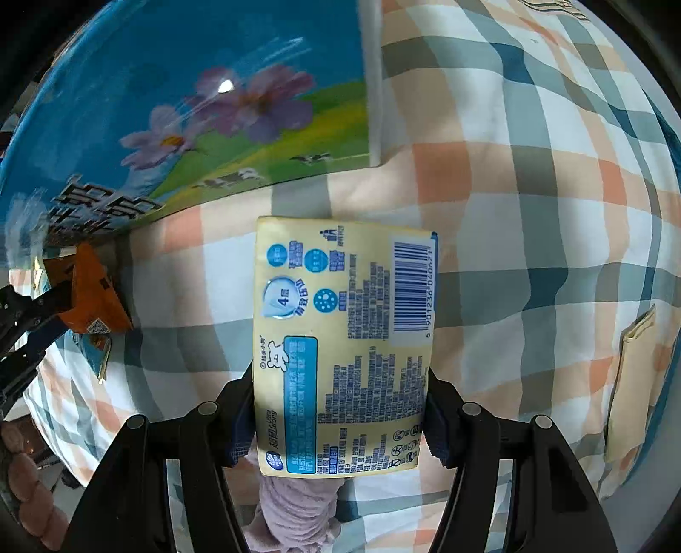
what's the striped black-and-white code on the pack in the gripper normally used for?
It's a barcode, normally scanned to identify the product at a checkout.
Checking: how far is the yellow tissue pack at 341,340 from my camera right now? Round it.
The distance from the camera to the yellow tissue pack at 341,340 is 8 centimetres.
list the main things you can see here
A cream printed pack, a blue package with a flower picture, a small orange item, a rolled lilac cloth, a tan item, checked fabric and black gripper jaws.
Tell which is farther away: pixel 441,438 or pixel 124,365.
Measured from the camera, the farther of pixel 441,438 and pixel 124,365 is pixel 124,365.
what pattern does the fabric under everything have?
It has a check pattern of orange and blue-grey bands on white.
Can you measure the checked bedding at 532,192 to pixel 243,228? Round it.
The distance of the checked bedding at 532,192 from pixel 243,228 is about 19 centimetres.
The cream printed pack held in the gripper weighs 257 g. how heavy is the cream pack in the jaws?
The cream pack weighs 257 g.
